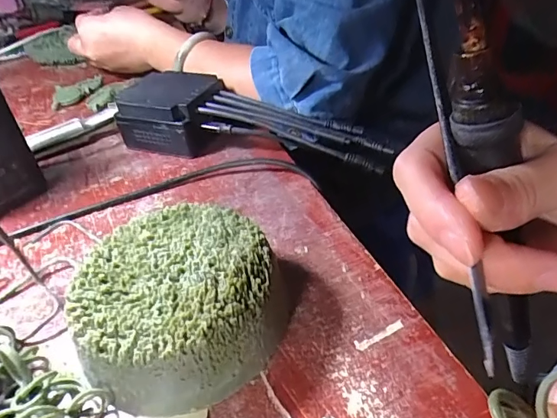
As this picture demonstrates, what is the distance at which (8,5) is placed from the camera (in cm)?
84.9

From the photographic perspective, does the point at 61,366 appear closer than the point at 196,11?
Yes

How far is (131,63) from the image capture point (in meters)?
0.525

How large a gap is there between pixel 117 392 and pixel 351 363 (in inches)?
4.34

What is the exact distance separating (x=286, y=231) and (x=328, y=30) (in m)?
0.182

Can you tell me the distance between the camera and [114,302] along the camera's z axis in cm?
21.5

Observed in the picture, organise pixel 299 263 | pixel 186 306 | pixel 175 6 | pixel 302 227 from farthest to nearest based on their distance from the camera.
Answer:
pixel 175 6 > pixel 302 227 > pixel 299 263 > pixel 186 306

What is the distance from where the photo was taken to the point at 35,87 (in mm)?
570

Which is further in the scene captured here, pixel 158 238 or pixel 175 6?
pixel 175 6

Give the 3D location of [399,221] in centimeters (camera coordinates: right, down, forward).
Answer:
(22.7, 2.3, 81.2)

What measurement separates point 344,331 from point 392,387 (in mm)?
39

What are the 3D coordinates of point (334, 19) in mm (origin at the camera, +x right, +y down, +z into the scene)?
(47, -160, 365)

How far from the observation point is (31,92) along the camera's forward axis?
563 millimetres

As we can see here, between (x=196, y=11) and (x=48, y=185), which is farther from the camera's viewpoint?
(x=196, y=11)

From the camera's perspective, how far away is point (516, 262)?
5.18 inches

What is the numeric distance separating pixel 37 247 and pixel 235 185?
0.477 feet

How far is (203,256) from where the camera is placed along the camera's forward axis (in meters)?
0.227

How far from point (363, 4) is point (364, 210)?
0.426 meters

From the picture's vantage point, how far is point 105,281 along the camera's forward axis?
0.739ft

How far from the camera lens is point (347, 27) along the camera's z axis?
0.366 meters

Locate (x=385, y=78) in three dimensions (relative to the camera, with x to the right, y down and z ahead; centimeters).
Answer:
(11.3, -13.8, 45.4)

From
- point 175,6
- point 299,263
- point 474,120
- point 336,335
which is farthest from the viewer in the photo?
point 175,6

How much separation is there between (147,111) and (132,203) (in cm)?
8.4
